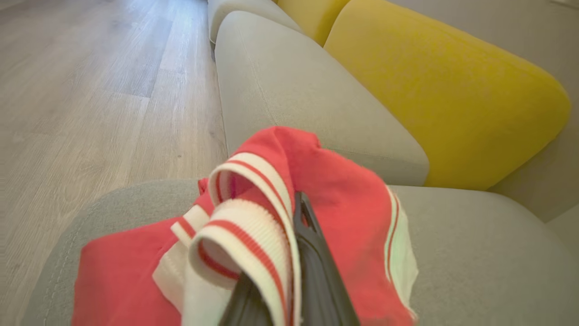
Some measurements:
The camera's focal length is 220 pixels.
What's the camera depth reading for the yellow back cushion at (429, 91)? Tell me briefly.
It's about 28.5 inches away.
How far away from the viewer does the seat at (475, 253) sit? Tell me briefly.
The seat at (475, 253) sits about 14.1 inches away.
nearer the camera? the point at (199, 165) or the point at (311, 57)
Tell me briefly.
the point at (199, 165)
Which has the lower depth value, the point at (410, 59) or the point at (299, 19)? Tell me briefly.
The point at (410, 59), I think.
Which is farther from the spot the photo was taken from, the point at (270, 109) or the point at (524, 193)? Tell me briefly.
The point at (524, 193) lies farther out.
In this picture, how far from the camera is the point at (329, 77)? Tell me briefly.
31.0 inches.
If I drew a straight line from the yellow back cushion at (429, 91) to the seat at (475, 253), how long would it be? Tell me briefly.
~21.7 inches
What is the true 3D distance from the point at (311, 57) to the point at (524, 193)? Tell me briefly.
Best guess: 33.7 inches.
